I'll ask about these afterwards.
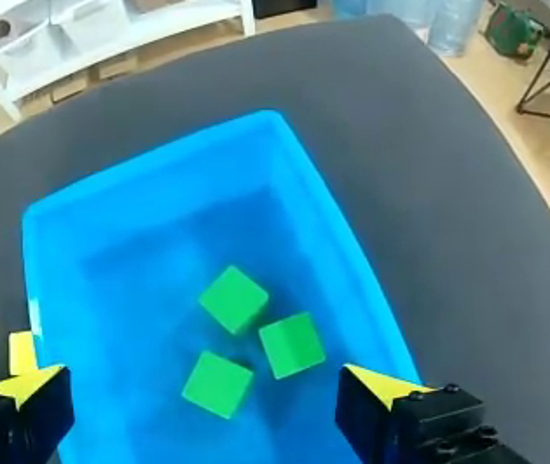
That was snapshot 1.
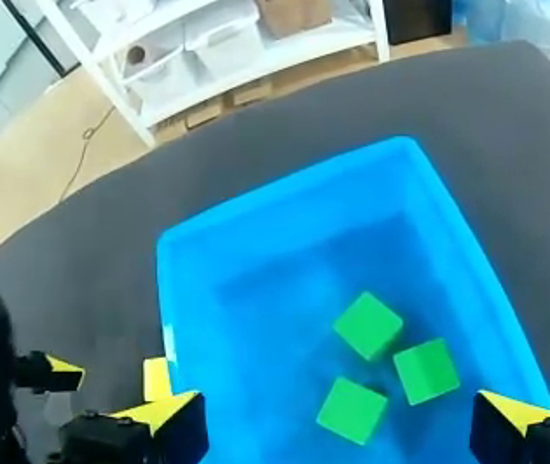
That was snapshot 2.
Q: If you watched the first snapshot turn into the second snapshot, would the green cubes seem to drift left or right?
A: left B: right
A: B
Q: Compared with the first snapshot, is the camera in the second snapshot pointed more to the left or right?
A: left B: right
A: A
